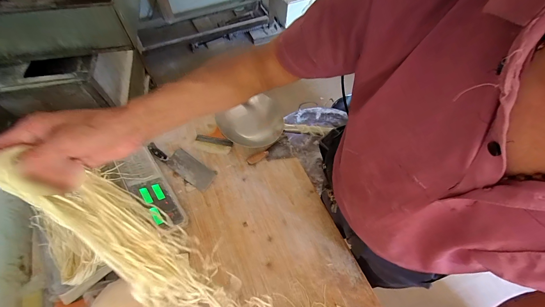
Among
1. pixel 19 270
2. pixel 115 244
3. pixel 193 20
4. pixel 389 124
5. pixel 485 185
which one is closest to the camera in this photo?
pixel 485 185

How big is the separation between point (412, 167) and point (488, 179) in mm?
71

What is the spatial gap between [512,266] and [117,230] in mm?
443

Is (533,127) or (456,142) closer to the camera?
(533,127)

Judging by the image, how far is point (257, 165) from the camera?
828 mm

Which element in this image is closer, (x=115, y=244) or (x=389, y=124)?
(x=389, y=124)

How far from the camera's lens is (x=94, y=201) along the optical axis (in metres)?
0.31

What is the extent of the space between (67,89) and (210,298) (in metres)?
0.99

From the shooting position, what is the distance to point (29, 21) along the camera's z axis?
758mm

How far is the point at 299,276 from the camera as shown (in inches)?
26.49

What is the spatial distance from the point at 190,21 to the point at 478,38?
2400mm

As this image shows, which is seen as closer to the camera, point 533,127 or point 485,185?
point 533,127

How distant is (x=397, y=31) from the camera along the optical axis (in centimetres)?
21.5

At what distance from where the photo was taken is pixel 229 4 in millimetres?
2285

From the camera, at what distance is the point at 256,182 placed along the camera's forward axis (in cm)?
80.6

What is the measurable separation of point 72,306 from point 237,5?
2.41 metres

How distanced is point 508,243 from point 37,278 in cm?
95.6

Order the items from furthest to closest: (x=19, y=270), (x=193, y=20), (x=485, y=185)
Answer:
(x=193, y=20) > (x=19, y=270) > (x=485, y=185)

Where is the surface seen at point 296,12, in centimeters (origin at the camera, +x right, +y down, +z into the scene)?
(22.0, -128.7, 224.1)

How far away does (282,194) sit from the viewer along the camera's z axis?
2.597ft

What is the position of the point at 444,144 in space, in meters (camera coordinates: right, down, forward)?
(0.161, -0.009, 0.230)

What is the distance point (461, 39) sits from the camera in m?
0.19

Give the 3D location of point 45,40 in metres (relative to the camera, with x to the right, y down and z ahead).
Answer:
(-0.765, -0.383, 0.826)
